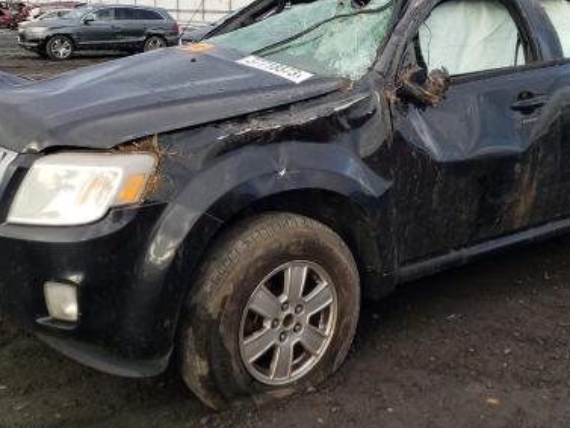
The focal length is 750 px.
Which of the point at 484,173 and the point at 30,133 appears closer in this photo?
the point at 30,133

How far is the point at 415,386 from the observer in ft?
10.7

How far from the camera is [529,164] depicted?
374 centimetres

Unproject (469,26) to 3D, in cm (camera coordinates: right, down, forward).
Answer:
(94, -96, 374)

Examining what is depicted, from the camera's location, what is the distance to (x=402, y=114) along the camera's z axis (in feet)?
10.8

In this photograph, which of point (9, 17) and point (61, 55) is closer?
point (61, 55)

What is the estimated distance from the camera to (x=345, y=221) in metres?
3.22

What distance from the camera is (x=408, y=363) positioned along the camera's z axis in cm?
346

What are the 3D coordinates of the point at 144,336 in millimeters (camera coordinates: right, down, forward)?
(-505, 441, 2773)

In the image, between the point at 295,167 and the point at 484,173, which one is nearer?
the point at 295,167

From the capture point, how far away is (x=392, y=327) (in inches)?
151

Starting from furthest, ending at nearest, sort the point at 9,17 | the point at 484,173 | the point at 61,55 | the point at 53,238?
the point at 9,17 → the point at 61,55 → the point at 484,173 → the point at 53,238

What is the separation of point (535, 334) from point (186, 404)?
1776mm

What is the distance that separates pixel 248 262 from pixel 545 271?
2471mm

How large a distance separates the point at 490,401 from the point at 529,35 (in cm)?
193

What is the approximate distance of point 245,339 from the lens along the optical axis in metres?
3.01

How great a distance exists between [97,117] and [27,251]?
0.55 m

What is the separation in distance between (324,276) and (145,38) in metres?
22.9

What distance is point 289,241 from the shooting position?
2.97 meters

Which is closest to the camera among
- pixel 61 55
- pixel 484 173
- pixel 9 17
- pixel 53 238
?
pixel 53 238

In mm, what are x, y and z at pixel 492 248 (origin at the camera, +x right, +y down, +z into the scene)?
(1051, 177, 3754)

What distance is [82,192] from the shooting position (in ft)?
8.91

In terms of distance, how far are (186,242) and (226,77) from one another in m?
0.89
